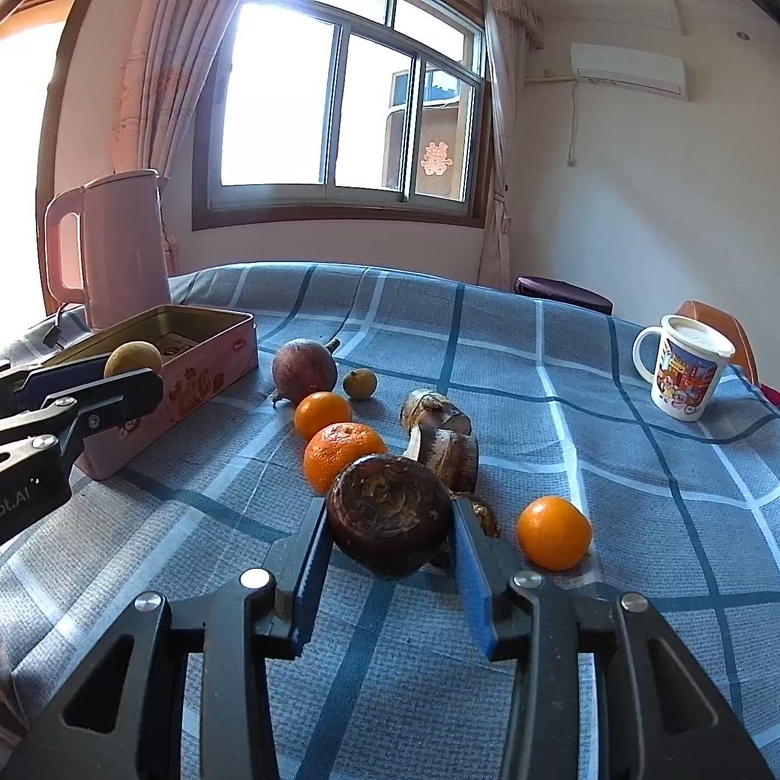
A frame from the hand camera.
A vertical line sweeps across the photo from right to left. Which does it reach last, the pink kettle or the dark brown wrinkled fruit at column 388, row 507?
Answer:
the pink kettle
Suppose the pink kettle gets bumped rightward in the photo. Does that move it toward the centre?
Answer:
yes
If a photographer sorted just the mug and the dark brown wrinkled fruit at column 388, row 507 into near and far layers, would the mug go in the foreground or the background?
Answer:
the background
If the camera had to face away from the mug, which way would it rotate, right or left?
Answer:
left
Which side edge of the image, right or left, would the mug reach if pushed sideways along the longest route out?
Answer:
left
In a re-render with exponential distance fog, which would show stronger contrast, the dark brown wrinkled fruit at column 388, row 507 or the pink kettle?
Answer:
the dark brown wrinkled fruit
